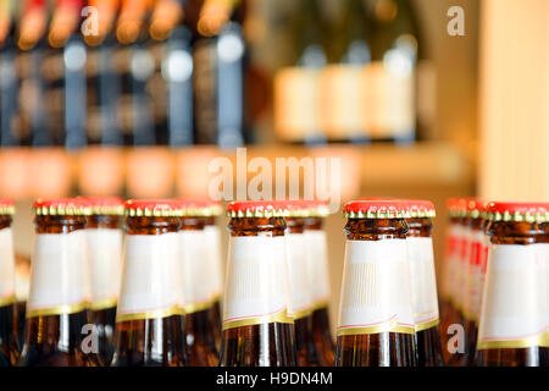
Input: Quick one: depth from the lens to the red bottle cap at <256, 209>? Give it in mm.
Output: 572 mm
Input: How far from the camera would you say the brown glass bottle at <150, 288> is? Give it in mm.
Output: 587 mm
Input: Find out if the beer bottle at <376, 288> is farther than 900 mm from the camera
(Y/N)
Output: N
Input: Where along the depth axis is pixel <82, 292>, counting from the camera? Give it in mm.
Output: 610 mm
